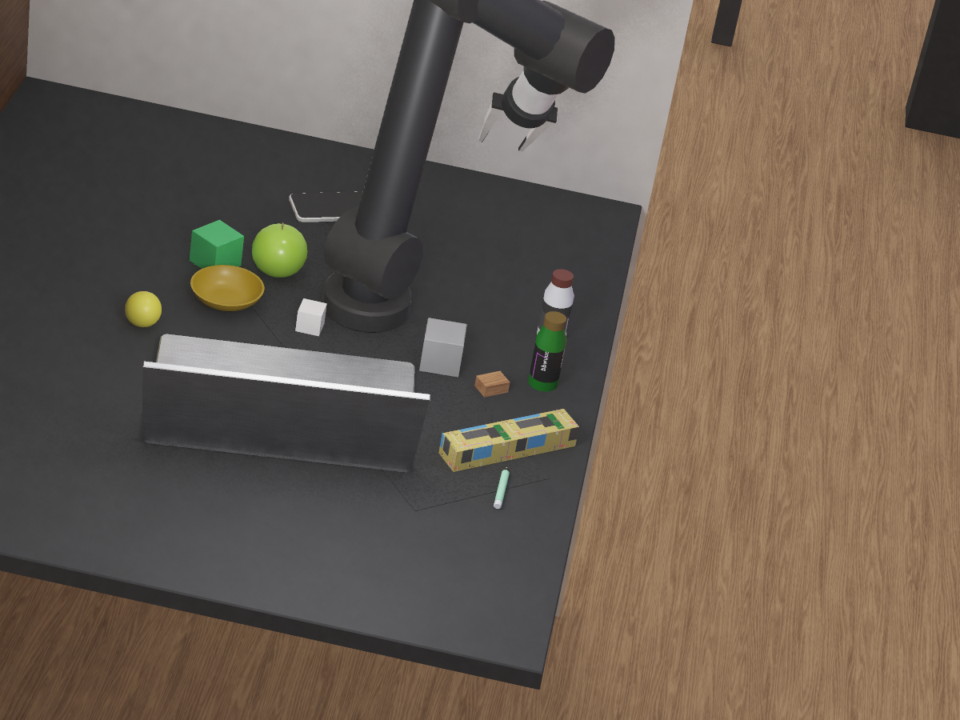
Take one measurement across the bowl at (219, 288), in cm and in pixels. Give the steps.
Actual size ≈ 10.1 cm
Endpoints: (192, 288), (263, 288)
Size in pixels = 263 - 192 = 71 px
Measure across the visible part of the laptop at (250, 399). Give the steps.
Actual size ≈ 35.4 cm
Endpoints: (142, 387), (424, 419)
Size in pixels = √((424 - 142)² + (419 - 387)²) = 284 px
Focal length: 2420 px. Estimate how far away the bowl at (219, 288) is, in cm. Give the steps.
Distance = focal length · actual size / size in pixels = 2420 · 10.1 / 71 = 344.3 cm
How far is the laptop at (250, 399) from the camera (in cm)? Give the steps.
Distance = focal length · actual size / size in pixels = 2420 · 35.4 / 284 = 301.6 cm
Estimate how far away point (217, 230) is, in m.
3.52
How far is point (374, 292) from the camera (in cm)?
344.4
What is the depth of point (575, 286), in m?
3.64
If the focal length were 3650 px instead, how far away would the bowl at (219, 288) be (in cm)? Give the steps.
Distance = focal length · actual size / size in pixels = 3650 · 10.1 / 71 = 519.2 cm
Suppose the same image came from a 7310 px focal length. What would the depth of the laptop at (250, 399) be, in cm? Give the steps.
Distance = focal length · actual size / size in pixels = 7310 · 35.4 / 284 = 911.2 cm
